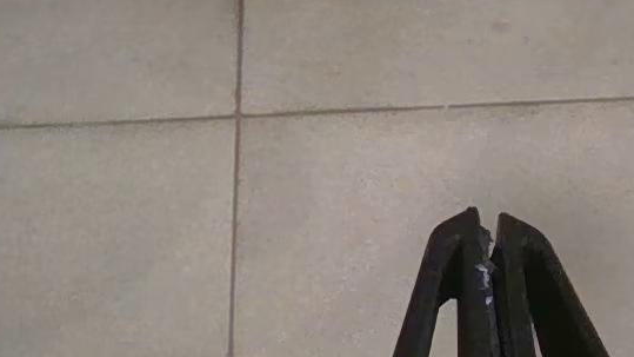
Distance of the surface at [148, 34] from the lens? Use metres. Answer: The surface at [148, 34] sits about 0.799 metres away.
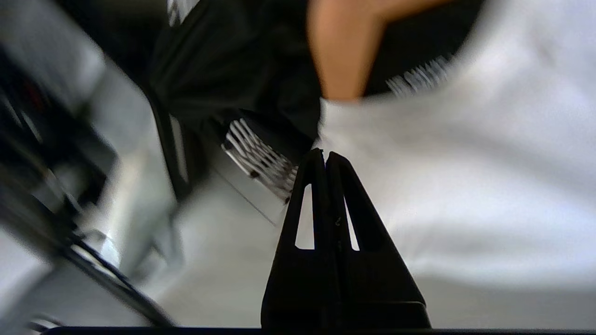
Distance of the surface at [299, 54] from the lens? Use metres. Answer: The surface at [299, 54] sits about 0.217 metres away.
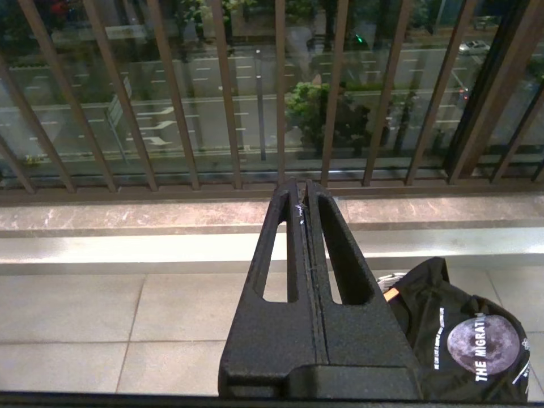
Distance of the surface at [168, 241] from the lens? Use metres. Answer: The surface at [168, 241] sits about 1.176 metres away.
